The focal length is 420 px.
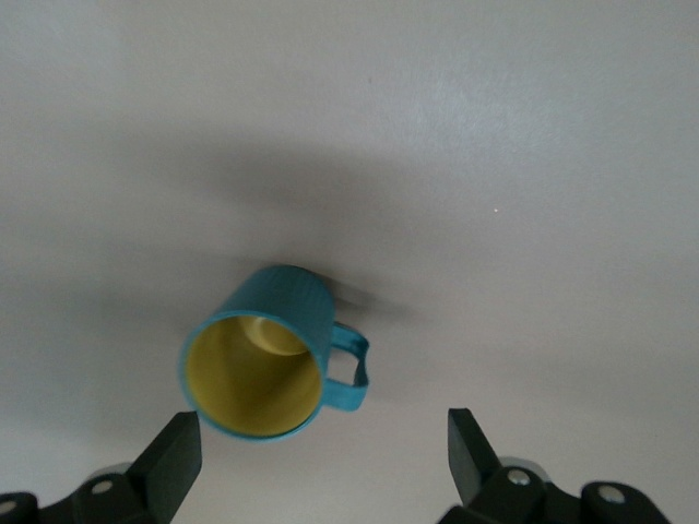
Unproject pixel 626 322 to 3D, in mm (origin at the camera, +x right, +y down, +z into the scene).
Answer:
(200, 43, 305)

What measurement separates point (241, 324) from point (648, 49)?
1.072ft

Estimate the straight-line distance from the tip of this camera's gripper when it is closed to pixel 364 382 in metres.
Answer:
0.098

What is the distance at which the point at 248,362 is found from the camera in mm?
309

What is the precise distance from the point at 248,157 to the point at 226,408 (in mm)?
166

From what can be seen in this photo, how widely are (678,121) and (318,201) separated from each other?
0.778 feet

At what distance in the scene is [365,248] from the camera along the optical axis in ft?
0.994

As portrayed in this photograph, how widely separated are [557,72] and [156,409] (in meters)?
0.393

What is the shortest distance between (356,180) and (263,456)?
247 millimetres

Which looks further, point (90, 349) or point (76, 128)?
point (90, 349)

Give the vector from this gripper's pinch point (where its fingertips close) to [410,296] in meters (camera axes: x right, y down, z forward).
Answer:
(0.053, -0.036, 0.147)

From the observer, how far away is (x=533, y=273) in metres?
0.300

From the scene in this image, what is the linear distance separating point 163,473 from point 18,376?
0.330 m

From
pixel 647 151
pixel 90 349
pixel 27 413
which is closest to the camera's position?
pixel 647 151

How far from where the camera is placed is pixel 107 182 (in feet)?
0.991

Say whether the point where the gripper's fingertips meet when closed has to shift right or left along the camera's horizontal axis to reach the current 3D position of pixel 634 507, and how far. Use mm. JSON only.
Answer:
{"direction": "right", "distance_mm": 72}

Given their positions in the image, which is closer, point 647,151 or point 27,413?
point 647,151

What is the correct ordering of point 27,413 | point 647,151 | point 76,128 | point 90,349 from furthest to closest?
point 27,413
point 90,349
point 76,128
point 647,151

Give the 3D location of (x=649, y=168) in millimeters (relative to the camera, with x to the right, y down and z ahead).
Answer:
(195, -62, 274)

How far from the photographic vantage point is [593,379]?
32.0 cm

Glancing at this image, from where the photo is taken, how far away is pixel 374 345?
1.065 ft

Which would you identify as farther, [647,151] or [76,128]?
[76,128]

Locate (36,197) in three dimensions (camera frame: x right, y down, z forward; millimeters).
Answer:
(-233, -49, 309)

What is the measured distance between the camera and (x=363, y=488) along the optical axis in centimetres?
36.4

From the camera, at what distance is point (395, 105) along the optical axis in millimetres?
274

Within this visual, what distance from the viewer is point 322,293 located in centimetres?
29.8

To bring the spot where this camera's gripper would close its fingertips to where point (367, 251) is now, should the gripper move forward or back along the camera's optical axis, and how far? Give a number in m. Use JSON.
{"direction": "forward", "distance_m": 0.140}
